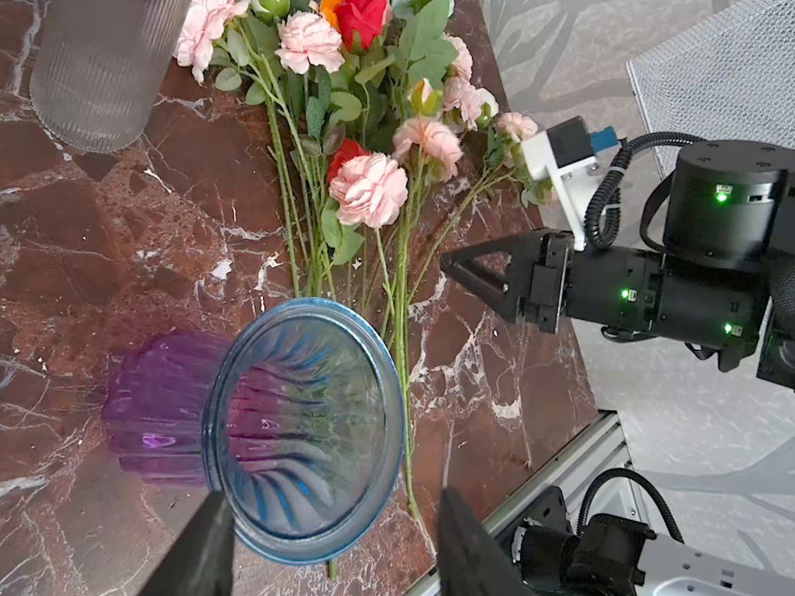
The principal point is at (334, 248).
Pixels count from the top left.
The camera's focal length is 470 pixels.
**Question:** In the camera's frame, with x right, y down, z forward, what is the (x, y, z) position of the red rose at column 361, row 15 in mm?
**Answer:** [29, -235, 497]

